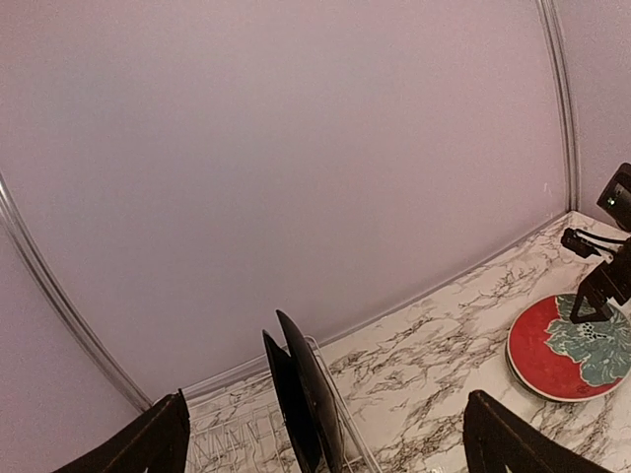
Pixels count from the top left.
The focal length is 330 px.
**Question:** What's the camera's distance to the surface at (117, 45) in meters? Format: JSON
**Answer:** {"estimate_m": 0.393}

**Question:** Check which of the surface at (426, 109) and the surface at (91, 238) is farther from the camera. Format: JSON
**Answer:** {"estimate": "surface at (426, 109)"}

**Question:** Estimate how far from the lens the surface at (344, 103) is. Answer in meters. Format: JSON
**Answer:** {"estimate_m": 0.525}

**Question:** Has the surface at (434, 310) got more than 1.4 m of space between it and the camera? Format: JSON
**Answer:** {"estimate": false}

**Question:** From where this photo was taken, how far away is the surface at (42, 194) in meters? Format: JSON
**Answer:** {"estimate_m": 0.436}

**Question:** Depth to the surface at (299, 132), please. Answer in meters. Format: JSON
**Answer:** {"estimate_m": 0.525}

